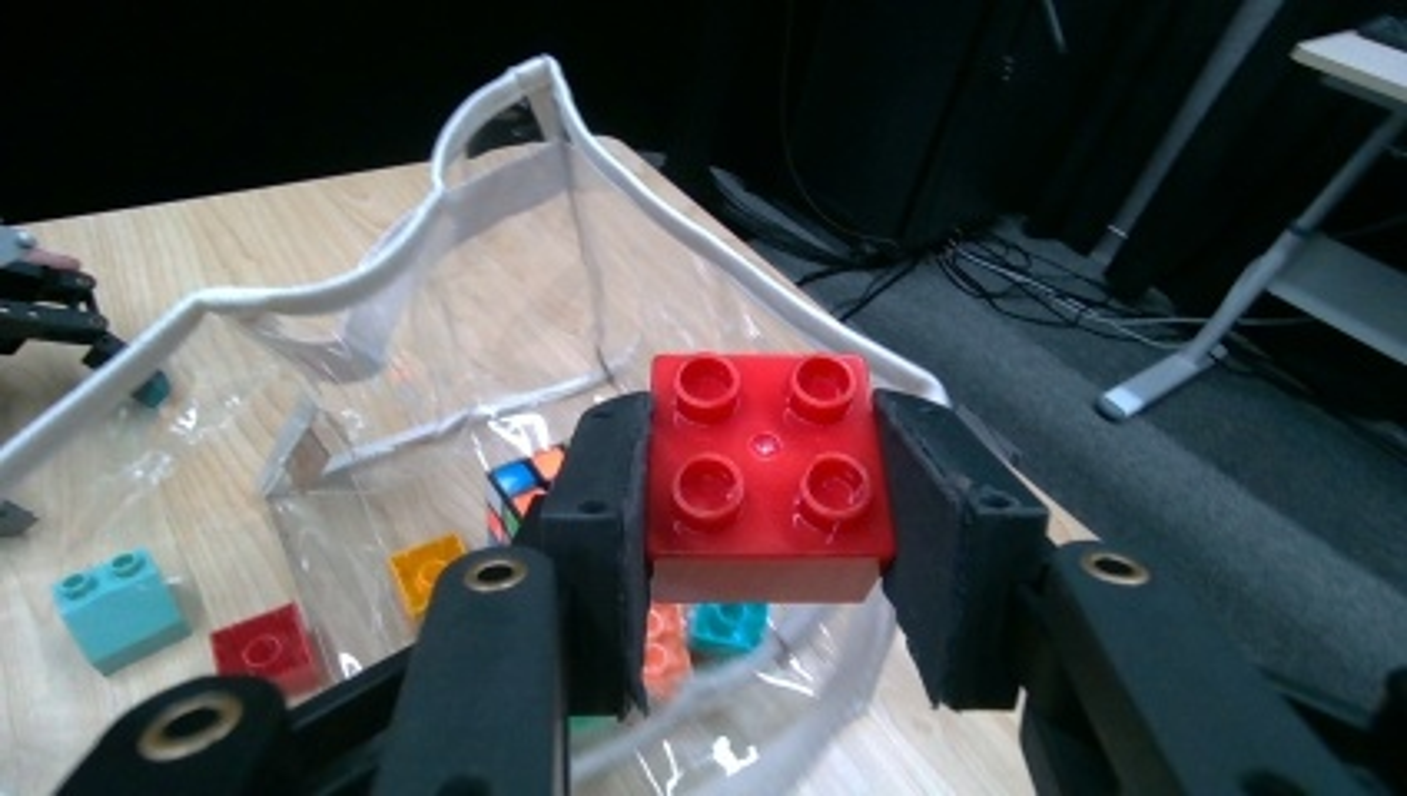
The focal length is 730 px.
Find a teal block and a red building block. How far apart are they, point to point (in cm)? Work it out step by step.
Teal block: at (114, 601), depth ≈ 28.3 cm
Red building block: at (768, 532), depth ≈ 9.1 cm
Gap in the image plane ≈ 24.9 cm
Depth gap = 28.3 − 9.1 = 19.2 cm
Distance = √(gap in the image plane² + depth gap²) = √(24.9² + 19.2²) = 31.4 cm
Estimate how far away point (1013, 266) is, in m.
1.846
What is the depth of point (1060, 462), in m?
1.382
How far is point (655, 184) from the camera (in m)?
0.642
